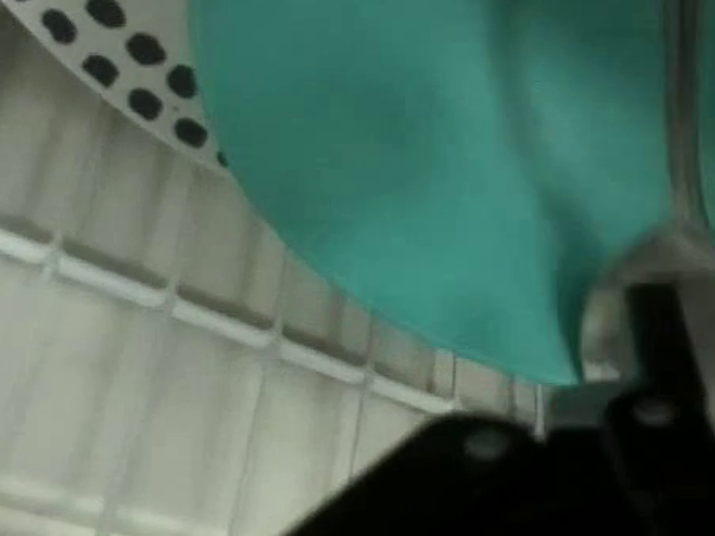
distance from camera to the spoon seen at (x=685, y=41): 21.3 centimeters
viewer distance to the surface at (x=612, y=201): 25.1 centimeters
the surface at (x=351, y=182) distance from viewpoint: 22.9 centimeters
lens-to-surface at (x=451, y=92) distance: 23.9 centimeters
